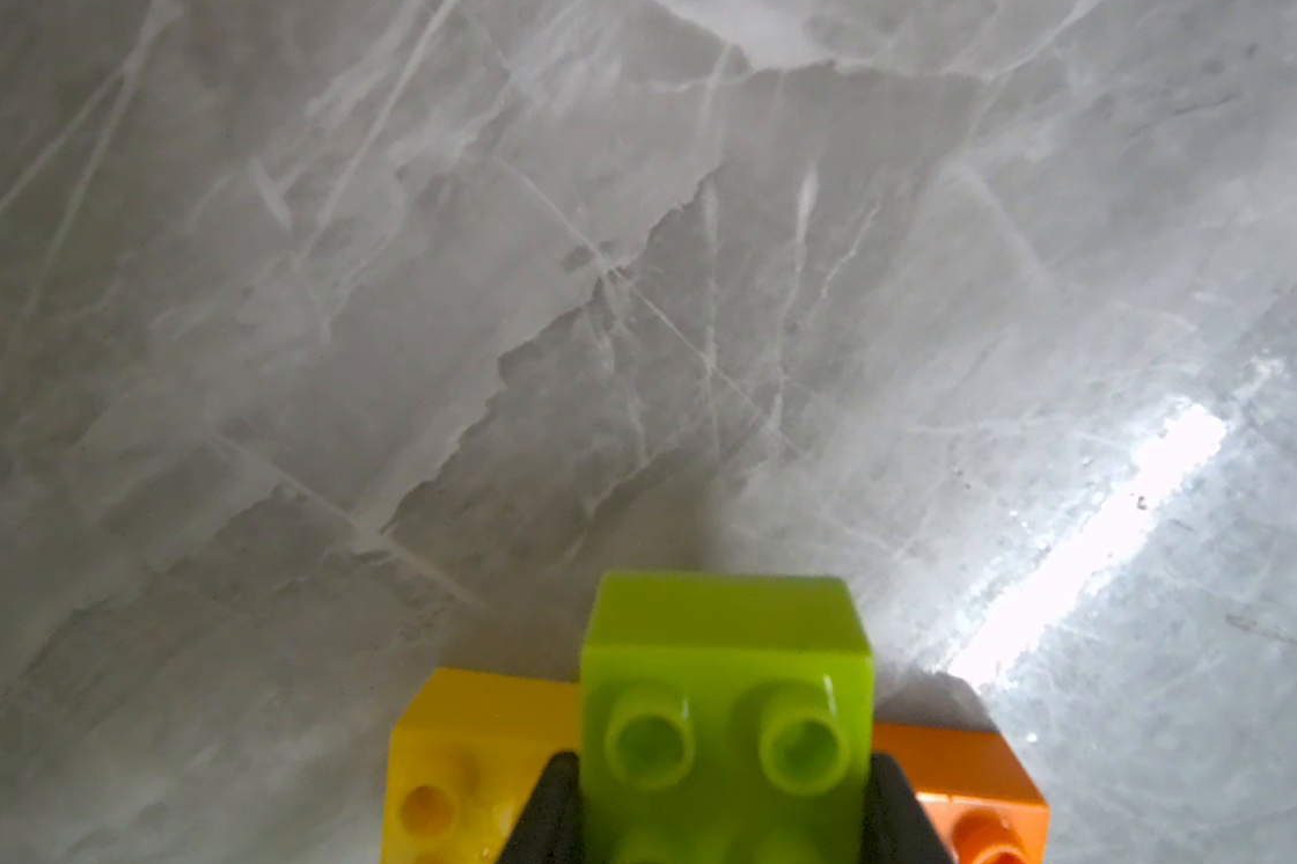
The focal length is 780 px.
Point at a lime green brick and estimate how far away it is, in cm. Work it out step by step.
Location: (725, 666)
Edges: (586, 818), (859, 818)
Span in the image = 859 - 586 = 273 px
Physical span ≈ 3.0 cm
Distance = focal length * physical span / span in the image = 780 * 3.0 / 273 = 8.6 cm
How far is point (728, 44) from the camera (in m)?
0.12
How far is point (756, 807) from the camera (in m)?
0.08
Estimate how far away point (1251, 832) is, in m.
0.13
